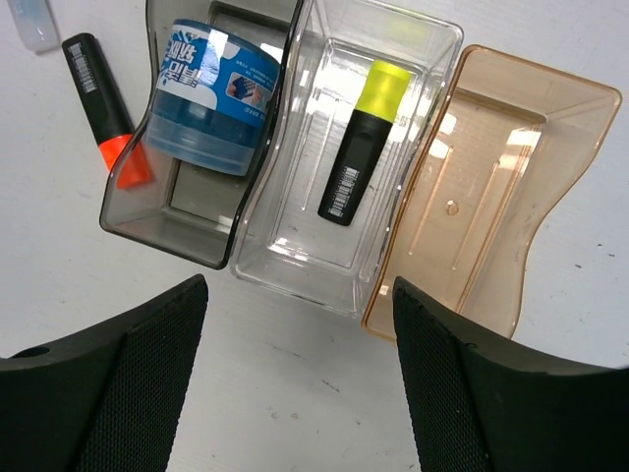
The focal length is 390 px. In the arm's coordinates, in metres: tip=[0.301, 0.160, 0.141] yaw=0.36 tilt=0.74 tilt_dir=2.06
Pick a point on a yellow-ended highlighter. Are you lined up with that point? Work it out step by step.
Yellow-ended highlighter: pixel (374, 113)
Spot straight below the gripper: (327, 238)
Error right in the image ~ 0.031 m
Error up in the image ~ 0.081 m
Image right, in the arm's axes = (cos(yaw), sin(yaw)) = (cos(0.36), sin(0.36)) = (0.936, 0.352)
Image up, in the arm's axes = (-sin(yaw), cos(yaw)) = (-0.352, 0.936)
Move = error right * image right + error up * image up = 0.031 * (0.936, 0.352) + 0.081 * (-0.352, 0.936) = (0.001, 0.087) m
Goal = tip + move = (0.301, 0.160) + (0.001, 0.087) = (0.302, 0.247) m
Length of the move = sqrt(0.001**2 + 0.087**2) = 0.087 m
Lined up (within 0.02 m)? 0.087 >= 0.02, so no
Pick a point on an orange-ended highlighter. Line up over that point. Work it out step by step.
Orange-ended highlighter: pixel (103, 105)
Spot straight below the gripper: (327, 238)
Error right in the image ~ -0.153 m
Error up in the image ~ 0.091 m
Image right, in the arm's axes = (cos(yaw), sin(yaw)) = (cos(0.36), sin(0.36)) = (0.936, 0.352)
Image up, in the arm's axes = (-sin(yaw), cos(yaw)) = (-0.352, 0.936)
Move = error right * image right + error up * image up = -0.153 * (0.936, 0.352) + 0.091 * (-0.352, 0.936) = (-0.175, 0.031) m
Goal = tip + move = (0.301, 0.160) + (-0.175, 0.031) = (0.126, 0.191) m
Length of the move = sqrt((-0.175)**2 + 0.031**2) = 0.178 m
Lined up already (within 0.02 m)? 0.178 >= 0.02, so no
